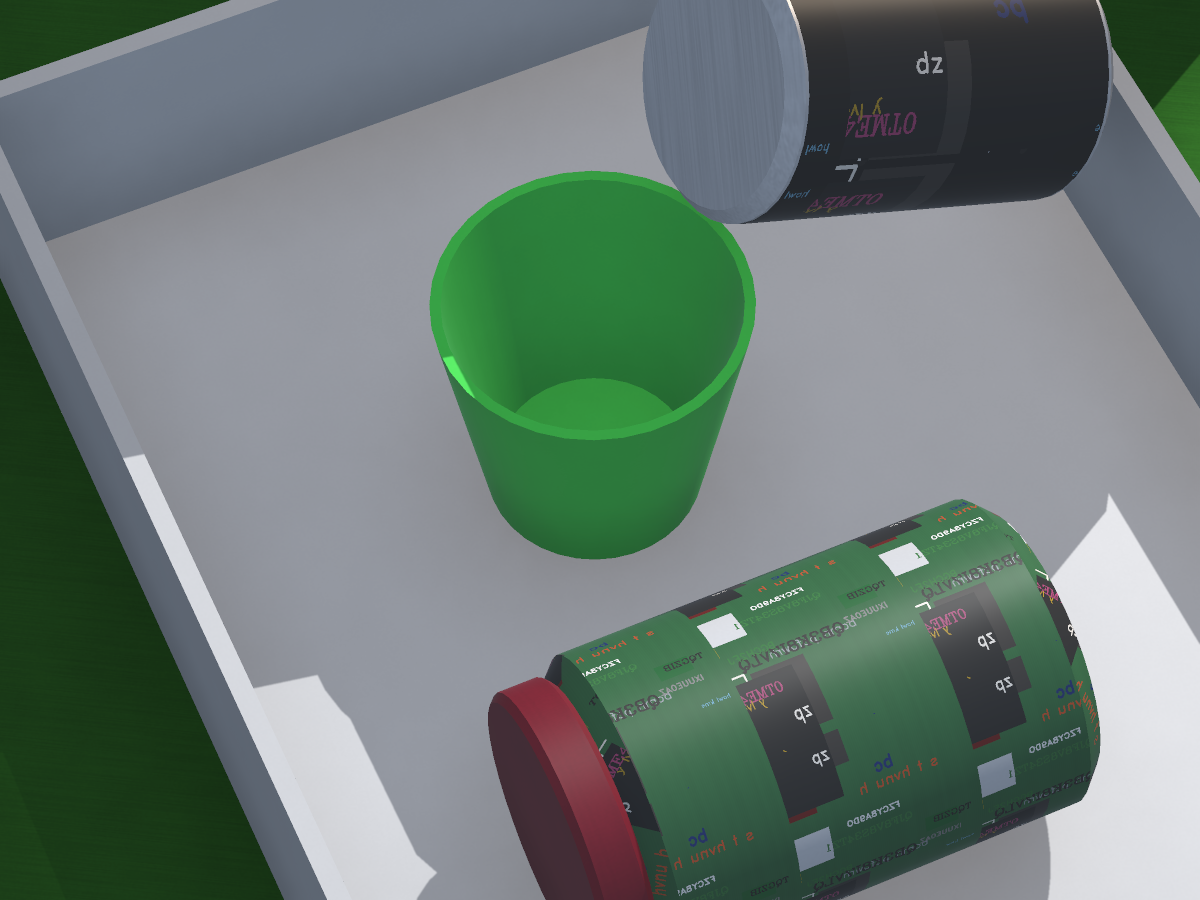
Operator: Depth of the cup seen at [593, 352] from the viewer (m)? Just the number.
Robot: 1.25
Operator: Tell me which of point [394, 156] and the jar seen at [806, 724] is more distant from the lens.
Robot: point [394, 156]
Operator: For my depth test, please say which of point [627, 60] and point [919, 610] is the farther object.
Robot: point [627, 60]
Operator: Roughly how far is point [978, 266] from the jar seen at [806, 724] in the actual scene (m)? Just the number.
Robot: 0.22
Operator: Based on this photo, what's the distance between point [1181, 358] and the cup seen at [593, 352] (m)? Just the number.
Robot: 0.17
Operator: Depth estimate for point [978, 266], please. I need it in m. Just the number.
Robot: 1.28
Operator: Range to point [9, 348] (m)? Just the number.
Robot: 1.27
